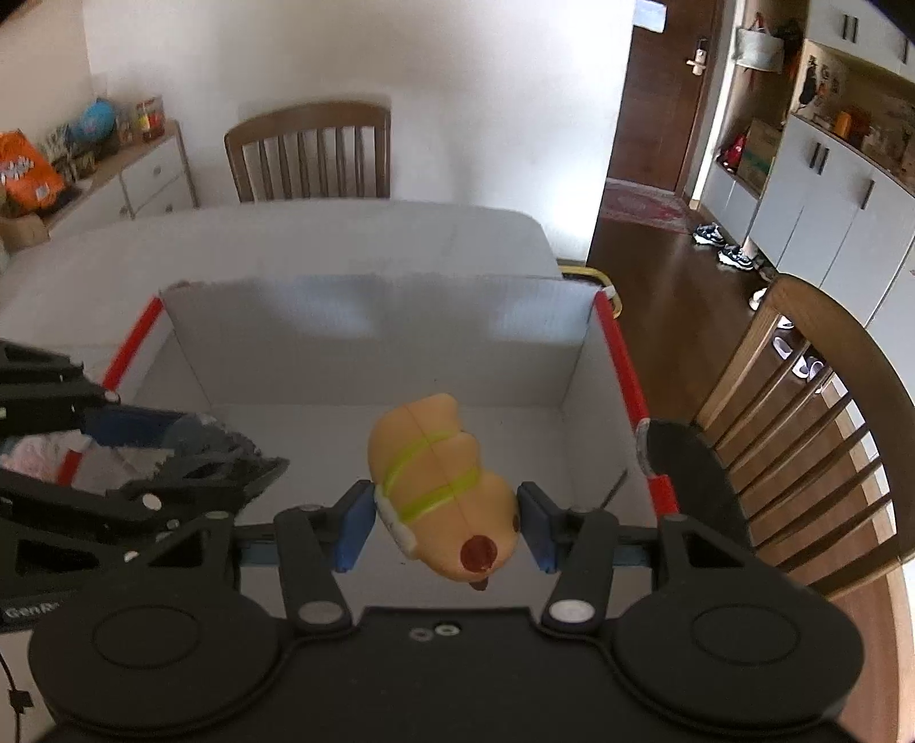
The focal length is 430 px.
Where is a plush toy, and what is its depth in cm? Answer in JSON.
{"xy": [449, 514], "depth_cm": 12.8}
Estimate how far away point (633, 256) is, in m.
1.926
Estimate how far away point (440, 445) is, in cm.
13.9
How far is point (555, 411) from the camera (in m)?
0.303
